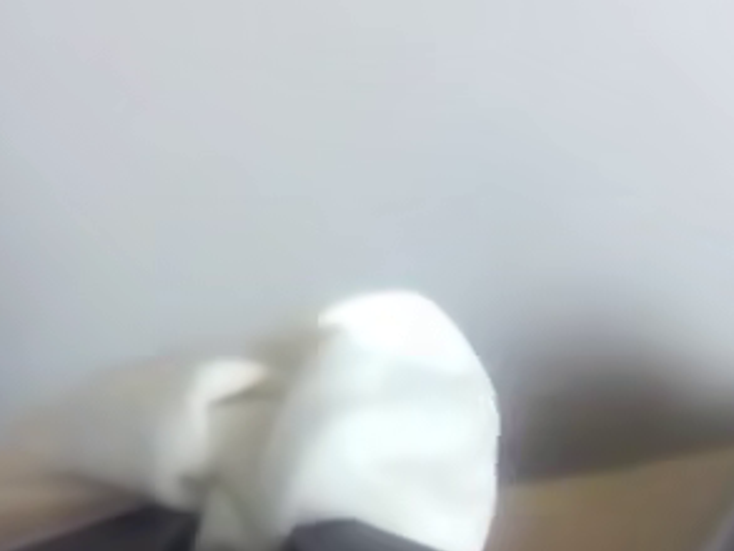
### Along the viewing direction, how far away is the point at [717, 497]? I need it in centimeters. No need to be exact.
50 cm

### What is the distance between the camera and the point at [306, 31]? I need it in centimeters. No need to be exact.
51 cm

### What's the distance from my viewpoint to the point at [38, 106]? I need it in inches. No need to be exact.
21 in

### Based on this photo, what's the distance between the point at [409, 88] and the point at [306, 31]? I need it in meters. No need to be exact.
0.07 m

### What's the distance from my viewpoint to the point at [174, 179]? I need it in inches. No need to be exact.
22 in

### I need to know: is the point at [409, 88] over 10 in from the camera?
yes

